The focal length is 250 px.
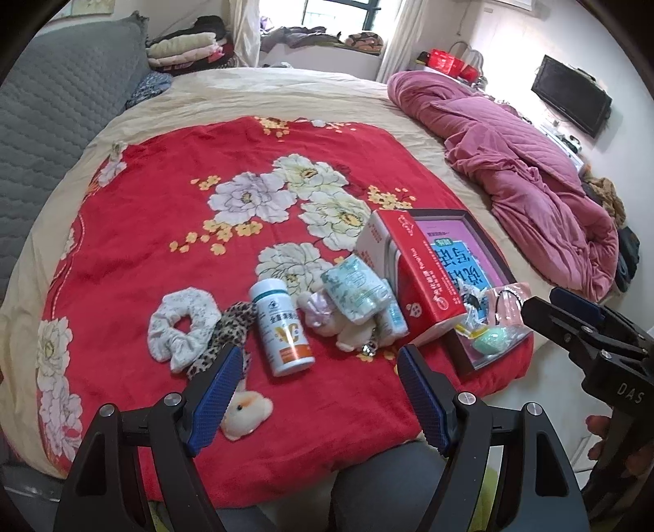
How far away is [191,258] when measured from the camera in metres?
0.33

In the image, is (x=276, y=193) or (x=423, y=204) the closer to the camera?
(x=276, y=193)

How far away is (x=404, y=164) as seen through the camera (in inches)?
24.09

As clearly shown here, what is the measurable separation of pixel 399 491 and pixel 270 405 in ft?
0.58

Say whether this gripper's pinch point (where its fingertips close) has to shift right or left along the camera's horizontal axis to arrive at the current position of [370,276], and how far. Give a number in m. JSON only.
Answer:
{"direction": "right", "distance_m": 0.056}

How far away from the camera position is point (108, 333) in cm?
23.9

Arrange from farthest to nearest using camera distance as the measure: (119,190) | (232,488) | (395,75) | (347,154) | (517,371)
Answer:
(395,75)
(347,154)
(119,190)
(517,371)
(232,488)

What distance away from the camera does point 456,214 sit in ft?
1.62

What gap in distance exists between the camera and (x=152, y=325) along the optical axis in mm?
242

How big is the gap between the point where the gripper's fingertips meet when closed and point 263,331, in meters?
0.15

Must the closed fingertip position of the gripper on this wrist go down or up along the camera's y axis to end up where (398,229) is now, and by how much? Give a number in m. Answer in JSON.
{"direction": "up", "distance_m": 0.102}

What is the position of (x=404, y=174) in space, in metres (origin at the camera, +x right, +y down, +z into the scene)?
(0.208, -0.268, 0.579)

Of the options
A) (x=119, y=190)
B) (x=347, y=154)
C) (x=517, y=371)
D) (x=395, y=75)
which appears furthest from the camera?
(x=395, y=75)

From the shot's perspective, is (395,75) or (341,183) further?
(395,75)

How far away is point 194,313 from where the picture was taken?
0.893ft

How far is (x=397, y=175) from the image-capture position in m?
0.57

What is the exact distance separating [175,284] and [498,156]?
0.85 meters

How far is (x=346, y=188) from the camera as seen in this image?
49.9 centimetres

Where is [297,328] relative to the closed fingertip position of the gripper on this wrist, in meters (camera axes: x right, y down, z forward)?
(-0.027, 0.019, 0.143)

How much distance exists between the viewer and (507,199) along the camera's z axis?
52.8 cm

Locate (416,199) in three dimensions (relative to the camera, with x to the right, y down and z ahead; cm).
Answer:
(21.3, -18.4, 52.7)

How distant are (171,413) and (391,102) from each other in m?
1.45

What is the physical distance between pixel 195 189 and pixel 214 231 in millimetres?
132

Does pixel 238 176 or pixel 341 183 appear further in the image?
pixel 341 183

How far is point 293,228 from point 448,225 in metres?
0.33

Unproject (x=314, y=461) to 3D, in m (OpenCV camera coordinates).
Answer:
(-0.008, 0.191, 0.217)

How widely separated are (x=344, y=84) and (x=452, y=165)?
0.93 meters
